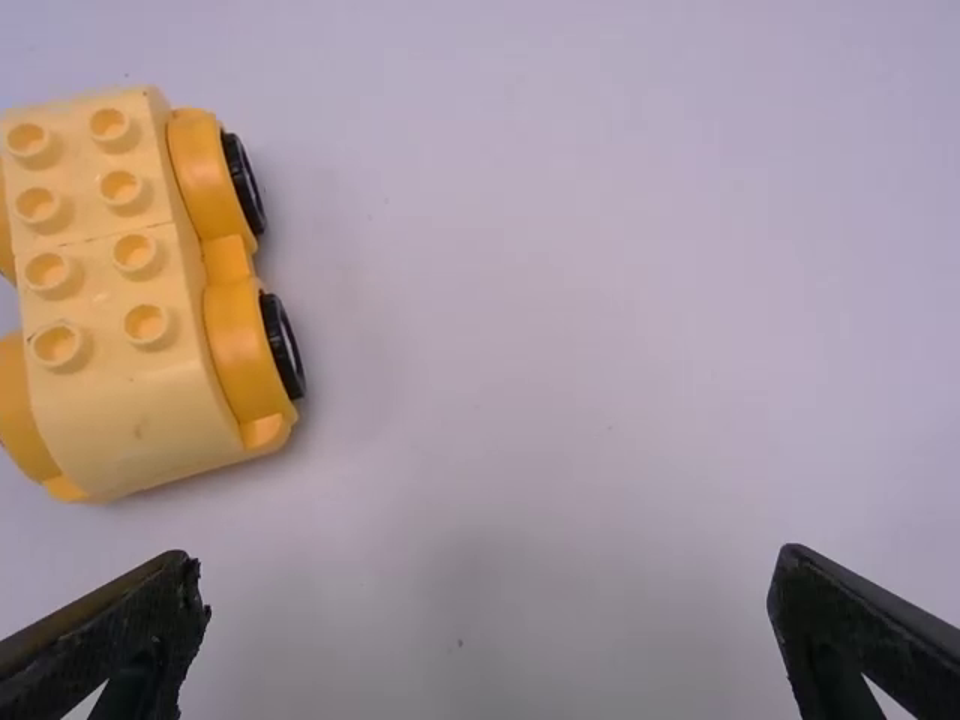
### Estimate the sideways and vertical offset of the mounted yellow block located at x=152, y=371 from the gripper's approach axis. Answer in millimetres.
64 mm to the left and 23 mm up

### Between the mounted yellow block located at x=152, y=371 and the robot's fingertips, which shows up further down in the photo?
the robot's fingertips

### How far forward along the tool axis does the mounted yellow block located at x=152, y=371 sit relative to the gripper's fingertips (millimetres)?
30 mm

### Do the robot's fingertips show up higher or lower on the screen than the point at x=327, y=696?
higher

